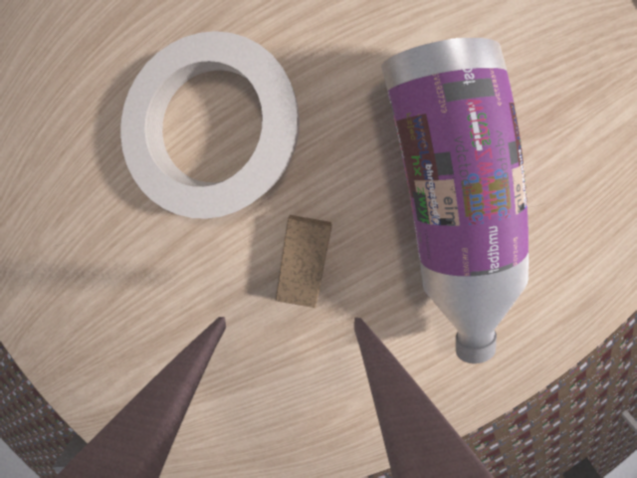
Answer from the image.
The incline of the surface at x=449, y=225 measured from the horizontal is 45°.
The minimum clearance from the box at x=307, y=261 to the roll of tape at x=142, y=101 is 2.1 centimetres.
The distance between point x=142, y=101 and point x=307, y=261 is 14.7 centimetres.
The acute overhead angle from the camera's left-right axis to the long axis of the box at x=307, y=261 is 80°.
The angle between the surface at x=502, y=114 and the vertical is 72°.
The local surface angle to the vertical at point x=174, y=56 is 90°.
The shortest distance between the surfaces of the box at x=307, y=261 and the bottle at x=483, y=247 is 5.0 centimetres.
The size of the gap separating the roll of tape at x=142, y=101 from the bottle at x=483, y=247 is 5.1 centimetres.
